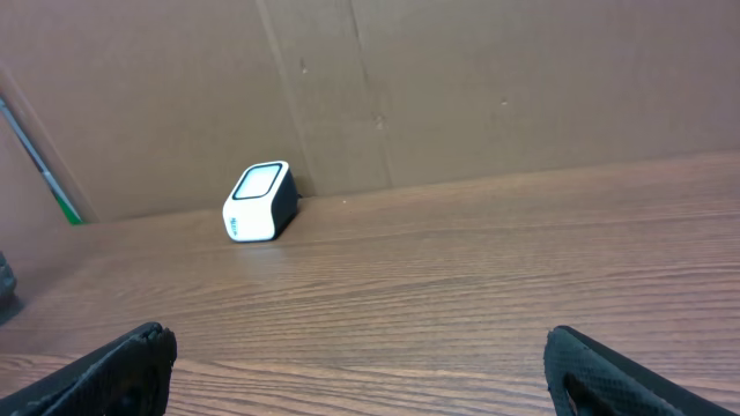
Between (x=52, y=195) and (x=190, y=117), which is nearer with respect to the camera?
(x=190, y=117)

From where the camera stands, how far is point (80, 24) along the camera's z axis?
26.67 inches

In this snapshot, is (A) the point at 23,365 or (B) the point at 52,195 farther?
(B) the point at 52,195

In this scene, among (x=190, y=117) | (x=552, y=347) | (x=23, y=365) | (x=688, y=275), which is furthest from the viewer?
(x=190, y=117)

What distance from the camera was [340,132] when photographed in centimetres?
63.6

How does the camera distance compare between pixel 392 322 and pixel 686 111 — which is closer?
pixel 392 322

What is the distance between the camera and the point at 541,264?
1.265 ft

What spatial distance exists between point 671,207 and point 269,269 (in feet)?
1.61

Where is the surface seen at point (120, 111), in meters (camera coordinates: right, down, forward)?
(-0.493, -0.191, 0.746)

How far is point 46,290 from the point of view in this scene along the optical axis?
0.61 meters

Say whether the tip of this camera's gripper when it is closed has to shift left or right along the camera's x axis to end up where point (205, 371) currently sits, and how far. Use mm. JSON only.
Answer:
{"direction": "left", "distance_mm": 156}

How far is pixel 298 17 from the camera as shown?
1.855ft

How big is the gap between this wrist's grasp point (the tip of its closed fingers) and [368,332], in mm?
278

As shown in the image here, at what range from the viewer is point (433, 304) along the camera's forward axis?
1.217 ft

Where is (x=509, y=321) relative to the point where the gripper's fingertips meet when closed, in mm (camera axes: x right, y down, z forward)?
(126, 67, 234)

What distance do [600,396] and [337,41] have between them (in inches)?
22.84

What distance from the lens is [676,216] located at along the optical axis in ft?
1.32

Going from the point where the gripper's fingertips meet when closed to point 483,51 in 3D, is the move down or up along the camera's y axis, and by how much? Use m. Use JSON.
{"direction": "up", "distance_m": 0.253}

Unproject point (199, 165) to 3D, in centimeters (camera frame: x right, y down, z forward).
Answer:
(-33.8, -8.2, 75.5)

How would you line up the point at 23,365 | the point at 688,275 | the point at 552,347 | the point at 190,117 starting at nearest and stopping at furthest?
the point at 552,347
the point at 688,275
the point at 23,365
the point at 190,117

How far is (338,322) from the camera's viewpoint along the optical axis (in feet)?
1.25

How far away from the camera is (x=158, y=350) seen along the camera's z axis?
0.292ft

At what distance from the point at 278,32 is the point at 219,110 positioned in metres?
0.19

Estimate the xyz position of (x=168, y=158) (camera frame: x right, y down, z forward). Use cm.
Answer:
(-40.9, -9.8, 76.9)

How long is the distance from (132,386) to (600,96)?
605 mm

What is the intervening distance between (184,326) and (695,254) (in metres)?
0.54

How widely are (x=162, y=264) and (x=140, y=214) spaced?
0.34 m
